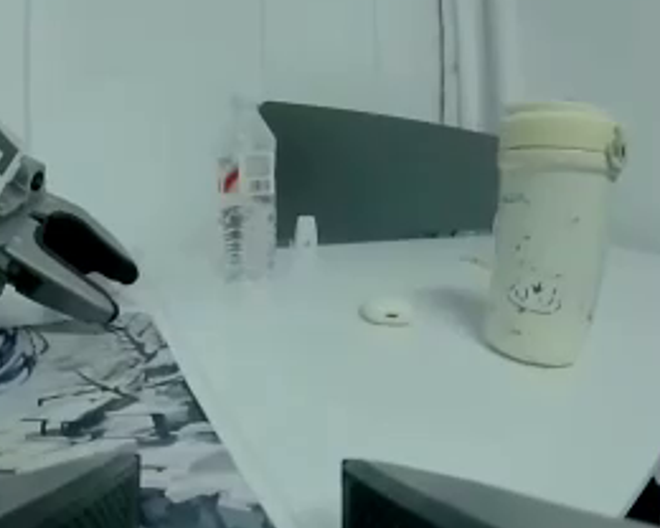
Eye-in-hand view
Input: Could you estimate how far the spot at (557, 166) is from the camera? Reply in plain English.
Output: Depth: 24.6 cm.
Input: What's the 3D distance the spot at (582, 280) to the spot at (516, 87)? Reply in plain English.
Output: 91.5 cm or so.
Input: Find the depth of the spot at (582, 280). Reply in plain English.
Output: It's about 26.6 cm away.
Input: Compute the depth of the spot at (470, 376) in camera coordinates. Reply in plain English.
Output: The spot at (470, 376) sits about 26.7 cm away.
